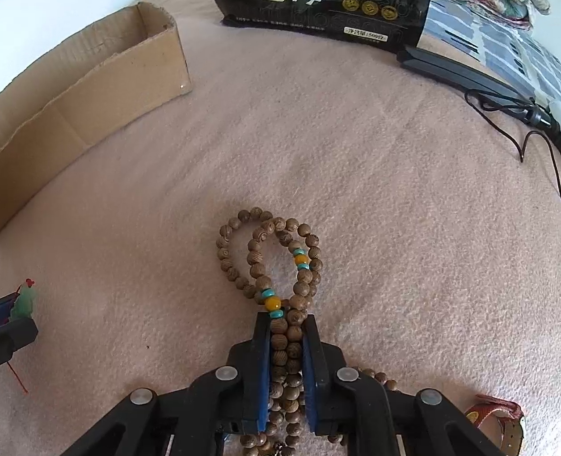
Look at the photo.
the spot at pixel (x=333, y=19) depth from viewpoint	22.7 centimeters.
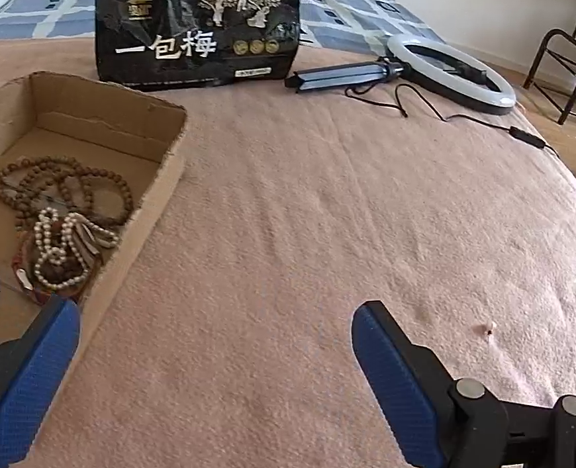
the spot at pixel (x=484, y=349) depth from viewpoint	28.2 centimeters.
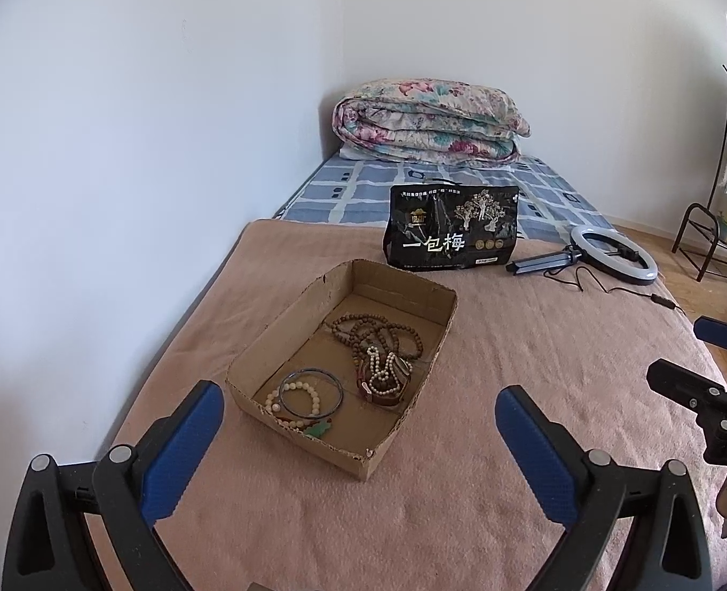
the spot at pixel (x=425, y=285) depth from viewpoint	43.5 centimeters.
